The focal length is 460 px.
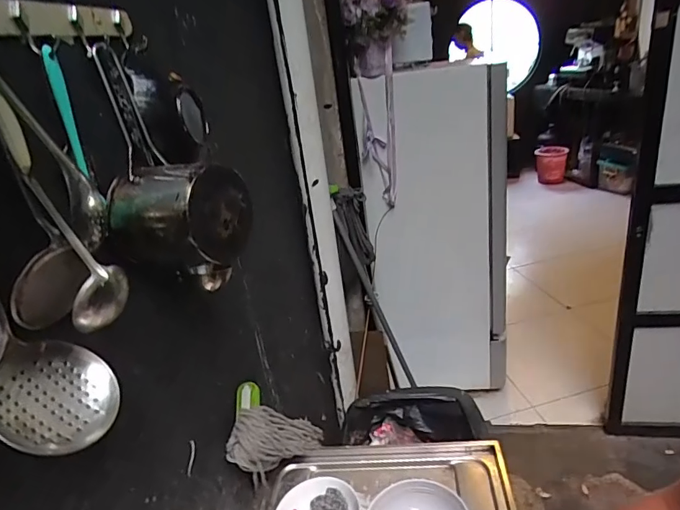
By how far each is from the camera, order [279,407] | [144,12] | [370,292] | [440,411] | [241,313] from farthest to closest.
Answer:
[370,292] > [440,411] > [279,407] > [241,313] > [144,12]

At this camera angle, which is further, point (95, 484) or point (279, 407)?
point (279, 407)

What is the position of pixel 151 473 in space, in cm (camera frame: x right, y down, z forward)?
(-24.9, 28.9, 62.5)

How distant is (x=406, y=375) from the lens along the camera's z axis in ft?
5.370

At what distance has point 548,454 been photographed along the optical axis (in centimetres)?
174.5

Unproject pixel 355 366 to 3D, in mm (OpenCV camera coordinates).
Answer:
(57, 391, 1598)

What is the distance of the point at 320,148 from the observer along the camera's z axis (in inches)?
48.34

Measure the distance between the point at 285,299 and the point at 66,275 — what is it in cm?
75.2

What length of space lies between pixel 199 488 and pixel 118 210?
46.3 cm

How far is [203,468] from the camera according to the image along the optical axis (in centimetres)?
75.4

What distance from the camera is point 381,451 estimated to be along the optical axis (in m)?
0.932

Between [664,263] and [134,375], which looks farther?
[664,263]

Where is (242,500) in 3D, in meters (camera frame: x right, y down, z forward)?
(-0.184, 0.465, 0.882)

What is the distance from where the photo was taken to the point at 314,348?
1.465 metres

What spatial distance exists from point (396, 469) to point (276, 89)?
0.902m

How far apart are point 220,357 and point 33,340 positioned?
38.6 cm

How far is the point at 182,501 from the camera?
68.7 cm

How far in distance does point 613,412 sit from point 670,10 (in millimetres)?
1402

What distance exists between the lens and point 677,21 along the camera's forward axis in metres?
1.189

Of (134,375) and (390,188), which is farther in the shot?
(390,188)

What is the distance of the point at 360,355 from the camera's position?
1606 mm

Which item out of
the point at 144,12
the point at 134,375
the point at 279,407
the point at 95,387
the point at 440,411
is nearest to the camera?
the point at 95,387

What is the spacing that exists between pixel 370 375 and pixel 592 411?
1036mm
